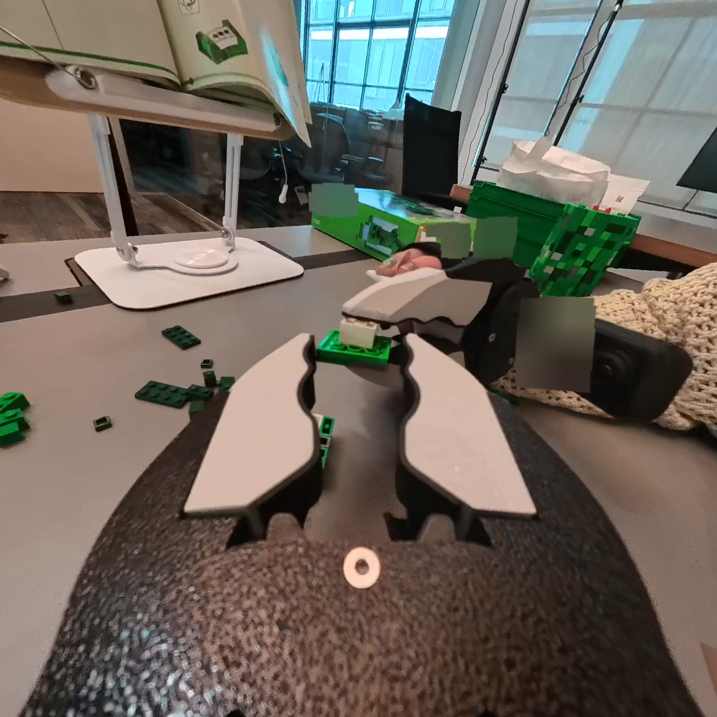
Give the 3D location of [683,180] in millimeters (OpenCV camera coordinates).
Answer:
(2124, -1161, 1963)

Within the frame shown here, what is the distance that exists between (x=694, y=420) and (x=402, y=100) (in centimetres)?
539.2

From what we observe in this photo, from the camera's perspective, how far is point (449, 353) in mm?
179

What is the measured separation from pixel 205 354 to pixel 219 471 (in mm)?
210

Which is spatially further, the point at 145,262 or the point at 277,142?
the point at 277,142

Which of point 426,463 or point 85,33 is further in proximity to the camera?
point 85,33

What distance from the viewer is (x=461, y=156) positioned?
12.737 ft

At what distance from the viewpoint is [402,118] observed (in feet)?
12.310

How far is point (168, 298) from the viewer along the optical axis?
1.004 ft

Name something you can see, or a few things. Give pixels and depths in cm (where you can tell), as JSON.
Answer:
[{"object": "grey table", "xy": [116, 485], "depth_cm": 15.8}, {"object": "built green block", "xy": [578, 252], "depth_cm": 34.6}, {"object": "white brick", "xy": [359, 331], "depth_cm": 13.6}, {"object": "instruction booklet", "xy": [217, 42], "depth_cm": 24.9}, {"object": "bright green plate", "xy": [349, 355], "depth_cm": 13.4}, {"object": "green crate", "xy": [516, 221]}]

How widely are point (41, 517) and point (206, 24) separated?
362 millimetres

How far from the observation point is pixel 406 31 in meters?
3.906

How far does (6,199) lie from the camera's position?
233.3 cm

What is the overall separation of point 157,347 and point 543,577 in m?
0.284

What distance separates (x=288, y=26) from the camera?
14.02 inches

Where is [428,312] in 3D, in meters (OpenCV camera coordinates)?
(0.036, -0.024, 0.155)

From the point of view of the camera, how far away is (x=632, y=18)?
2.772 m

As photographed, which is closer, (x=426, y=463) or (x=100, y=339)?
(x=426, y=463)
